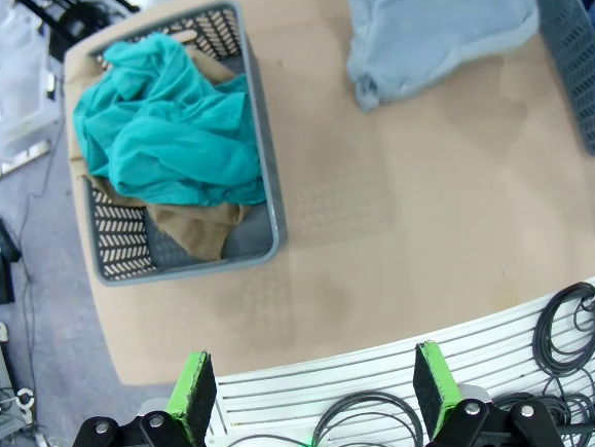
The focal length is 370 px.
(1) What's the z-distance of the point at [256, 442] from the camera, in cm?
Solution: About 62.9 cm.
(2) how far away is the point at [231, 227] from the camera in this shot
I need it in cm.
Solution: About 49.2 cm.
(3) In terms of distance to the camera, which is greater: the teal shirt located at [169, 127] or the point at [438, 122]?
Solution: The point at [438, 122].
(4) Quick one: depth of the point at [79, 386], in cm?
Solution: About 149.3 cm.
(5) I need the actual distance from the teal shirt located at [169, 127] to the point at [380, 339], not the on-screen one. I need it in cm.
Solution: About 36.5 cm.
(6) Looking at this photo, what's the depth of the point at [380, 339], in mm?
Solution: About 473 mm.
